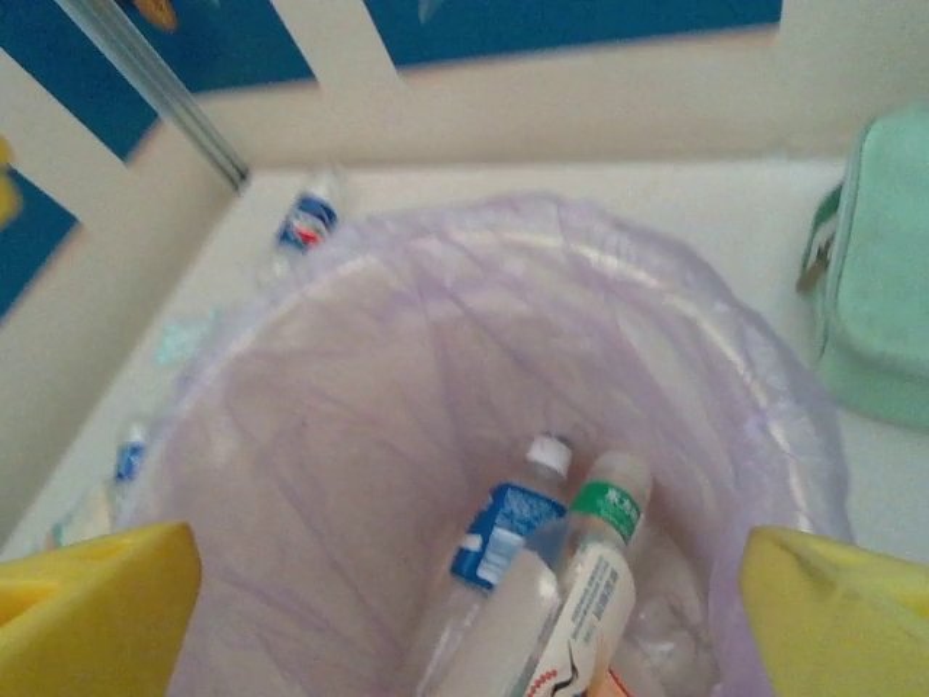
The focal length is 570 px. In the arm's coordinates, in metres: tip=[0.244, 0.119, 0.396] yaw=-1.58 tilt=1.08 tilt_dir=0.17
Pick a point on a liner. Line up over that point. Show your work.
Liner: pixel (334, 421)
Going straight down, the gripper lands at: (642, 684)
Offset right in the picture ≈ -0.134 m
Offset up in the picture ≈ 0.120 m
Picture right, in the arm's axes = (cos(yaw), sin(yaw)) = (cos(-1.58), sin(-1.58)) = (-0.009, -1.000)
Picture up, in the arm's axes = (-sin(yaw), cos(yaw)) = (1.000, -0.009)
Move = offset right * picture right + offset up * picture up = -0.134 * (-0.009, -1.000) + 0.120 * (1.000, -0.009) = (0.121, 0.133) m
Target = tip + move = (0.244, 0.119) + (0.121, 0.133) = (0.365, 0.252) m
Length of the move = sqrt(0.121^2 + 0.133^2) = 0.180 m
Lined up before moving (within 0.02 m)? 0.180 >= 0.02, so no
